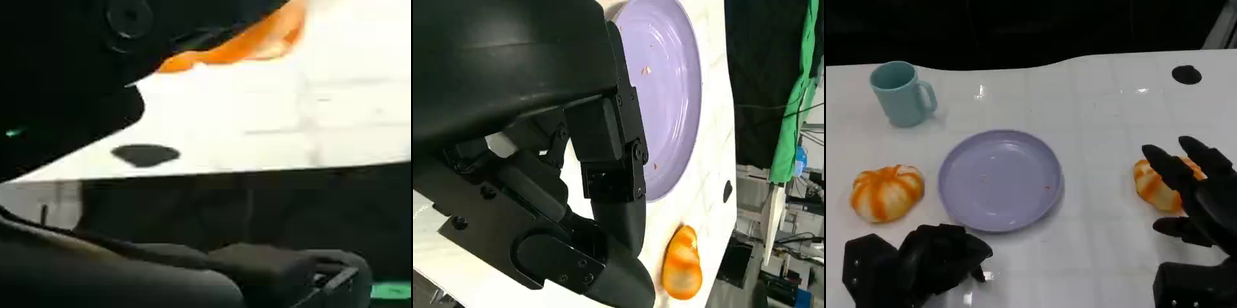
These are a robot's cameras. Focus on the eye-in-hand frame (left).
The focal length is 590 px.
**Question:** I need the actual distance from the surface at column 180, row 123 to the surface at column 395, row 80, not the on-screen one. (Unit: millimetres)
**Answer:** Somewhere around 157 mm.

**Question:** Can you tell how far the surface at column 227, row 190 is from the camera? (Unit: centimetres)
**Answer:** Close to 87.8 cm.

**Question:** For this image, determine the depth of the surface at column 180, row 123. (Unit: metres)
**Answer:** Close to 0.433 m.

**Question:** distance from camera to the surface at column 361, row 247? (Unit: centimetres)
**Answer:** Close to 79.6 cm.

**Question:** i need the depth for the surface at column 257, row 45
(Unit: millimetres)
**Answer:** It's roughly 221 mm from the lens.

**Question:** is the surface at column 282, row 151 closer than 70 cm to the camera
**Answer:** yes

